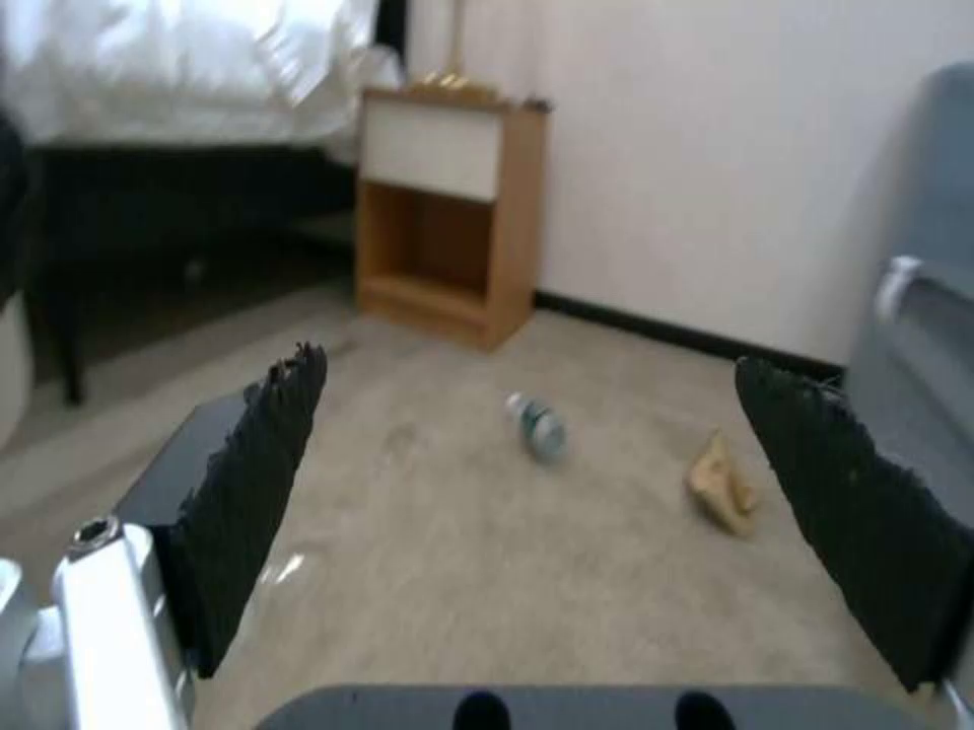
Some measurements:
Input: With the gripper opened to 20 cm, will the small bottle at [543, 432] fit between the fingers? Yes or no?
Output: yes
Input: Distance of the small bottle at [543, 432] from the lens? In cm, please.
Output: 83 cm
